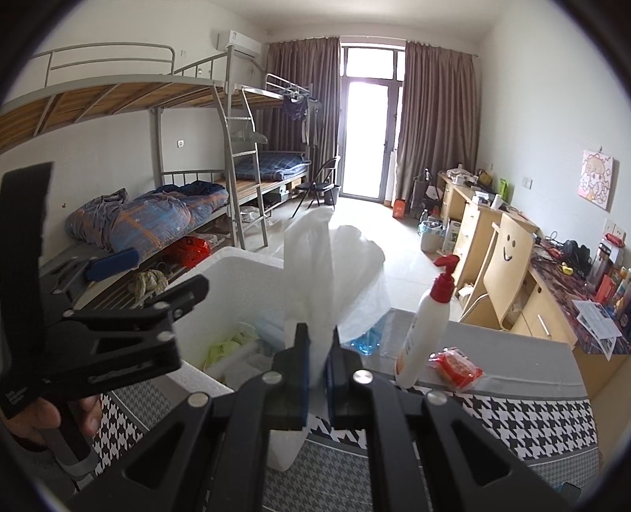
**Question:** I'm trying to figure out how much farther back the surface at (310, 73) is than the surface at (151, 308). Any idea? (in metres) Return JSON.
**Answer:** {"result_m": 2.69}

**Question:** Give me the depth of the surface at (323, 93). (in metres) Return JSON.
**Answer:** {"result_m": 2.92}

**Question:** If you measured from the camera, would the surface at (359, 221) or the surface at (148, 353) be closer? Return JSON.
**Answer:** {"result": "surface at (148, 353)"}

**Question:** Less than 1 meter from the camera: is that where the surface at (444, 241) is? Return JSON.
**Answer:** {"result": false}

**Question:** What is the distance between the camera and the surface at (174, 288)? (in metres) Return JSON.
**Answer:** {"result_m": 0.13}

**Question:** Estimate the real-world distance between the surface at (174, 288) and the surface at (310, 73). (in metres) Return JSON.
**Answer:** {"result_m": 4.00}

